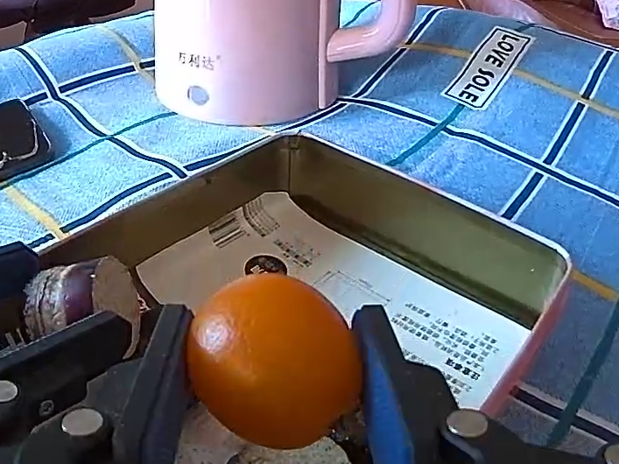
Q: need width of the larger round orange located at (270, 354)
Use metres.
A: Around 0.033m across.
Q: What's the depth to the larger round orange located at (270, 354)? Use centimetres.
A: Maybe 9.9cm.
